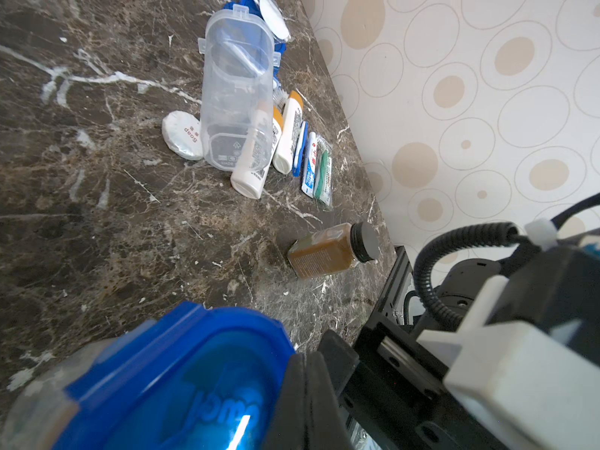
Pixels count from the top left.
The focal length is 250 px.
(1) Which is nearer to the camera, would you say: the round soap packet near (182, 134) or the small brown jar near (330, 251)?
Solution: round soap packet
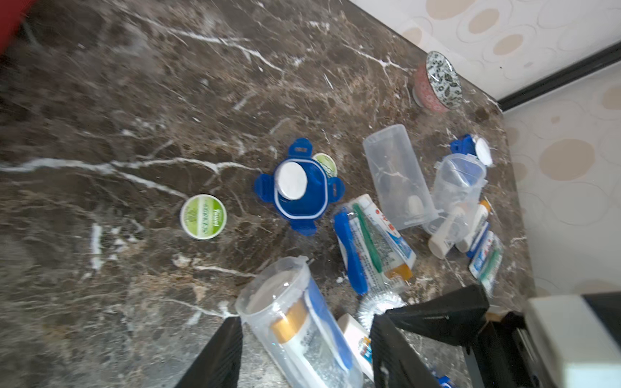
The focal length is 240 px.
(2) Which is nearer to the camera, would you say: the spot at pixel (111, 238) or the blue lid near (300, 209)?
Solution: spot at pixel (111, 238)
